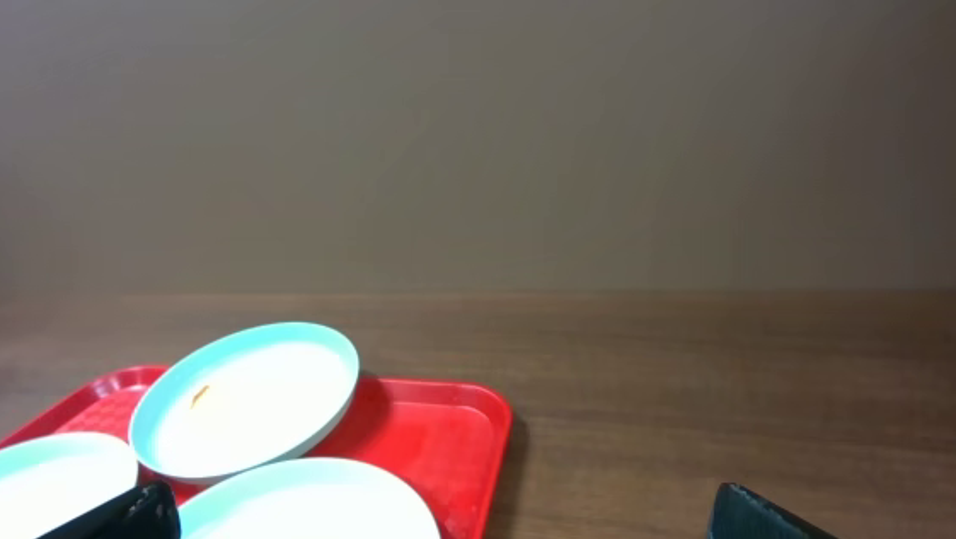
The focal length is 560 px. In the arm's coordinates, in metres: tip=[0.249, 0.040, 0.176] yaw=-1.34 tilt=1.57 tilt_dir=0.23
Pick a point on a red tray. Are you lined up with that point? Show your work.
Red tray: pixel (474, 447)
Going straight down, the gripper lands: below the image
Gap right in the image ≈ -0.001 m
Gap up in the image ≈ 0.236 m
Image right, in the arm's axes = (cos(yaw), sin(yaw)) = (cos(-1.34), sin(-1.34)) = (0.229, -0.973)
Image up, in the arm's axes = (-sin(yaw), cos(yaw)) = (0.973, 0.229)
Move = gap right × image right + gap up × image up = -0.001 × (0.229, -0.973) + 0.236 × (0.973, 0.229) = (0.229, 0.055) m
Target = tip + move = (0.249, 0.040) + (0.229, 0.055) = (0.478, 0.095) m
Length of the move = √(0.229² + 0.055²) = 0.236 m
Lined up (within 0.02 m)? 0.236 ≥ 0.02, so no
